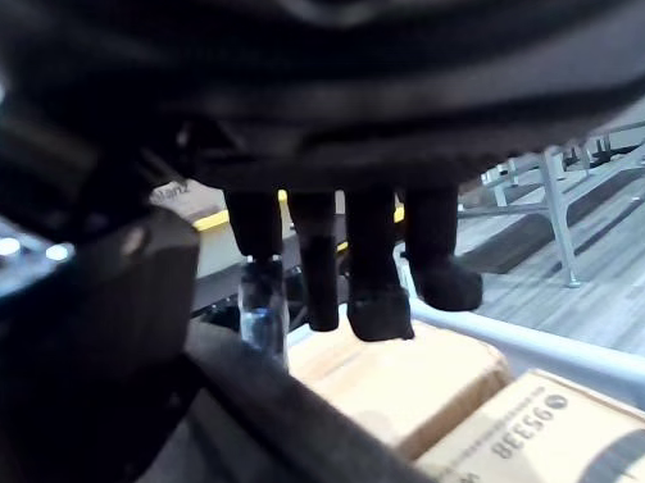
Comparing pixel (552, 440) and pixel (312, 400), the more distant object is pixel (552, 440).
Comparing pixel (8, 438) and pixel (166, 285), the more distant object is pixel (166, 285).
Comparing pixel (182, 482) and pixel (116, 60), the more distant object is pixel (182, 482).
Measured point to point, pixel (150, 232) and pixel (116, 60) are 0.03m apart.
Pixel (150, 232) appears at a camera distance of 0.07m.
